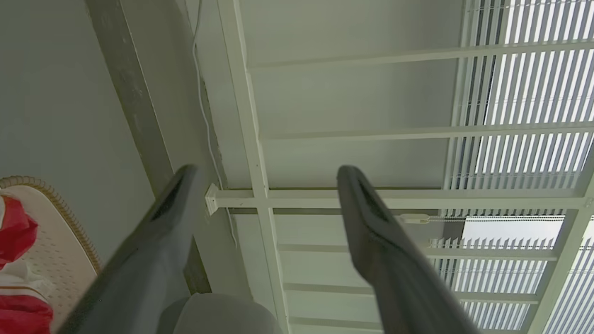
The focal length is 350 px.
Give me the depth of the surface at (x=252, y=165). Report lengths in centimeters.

The surface at (x=252, y=165) sits about 91.9 centimeters away.

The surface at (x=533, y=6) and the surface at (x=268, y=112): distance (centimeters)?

Estimated: 67.8 centimeters.

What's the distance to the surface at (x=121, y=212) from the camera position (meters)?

It's about 0.698 meters away.

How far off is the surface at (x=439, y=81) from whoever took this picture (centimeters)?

I'd say 96.3 centimeters.

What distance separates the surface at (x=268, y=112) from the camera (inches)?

Roughly 41.2 inches.

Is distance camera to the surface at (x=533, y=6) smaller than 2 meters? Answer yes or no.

yes

